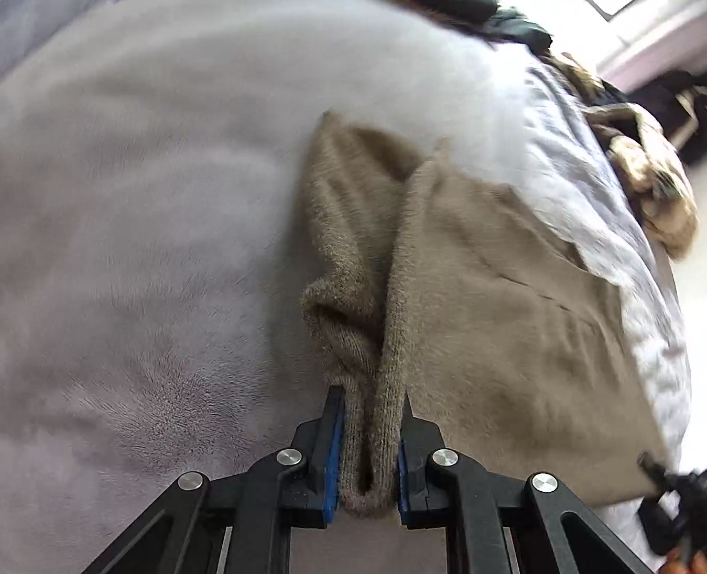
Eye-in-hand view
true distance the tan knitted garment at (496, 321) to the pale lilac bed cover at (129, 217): 260 mm
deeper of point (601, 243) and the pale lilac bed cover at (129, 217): point (601, 243)
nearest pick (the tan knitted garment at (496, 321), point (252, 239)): point (252, 239)
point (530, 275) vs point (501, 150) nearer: point (530, 275)
